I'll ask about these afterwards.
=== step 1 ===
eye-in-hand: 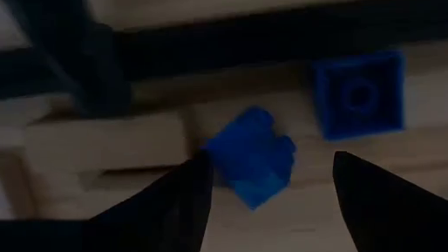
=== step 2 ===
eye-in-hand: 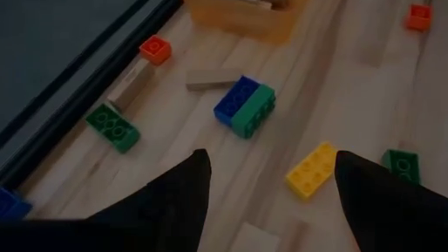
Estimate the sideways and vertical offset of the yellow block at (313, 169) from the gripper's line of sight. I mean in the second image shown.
Right: 6 cm, down: 10 cm
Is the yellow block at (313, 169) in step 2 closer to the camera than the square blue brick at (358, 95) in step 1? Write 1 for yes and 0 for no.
0
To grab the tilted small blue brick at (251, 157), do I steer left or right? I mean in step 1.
Left
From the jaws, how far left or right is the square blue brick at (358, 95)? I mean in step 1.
Right: 3 cm
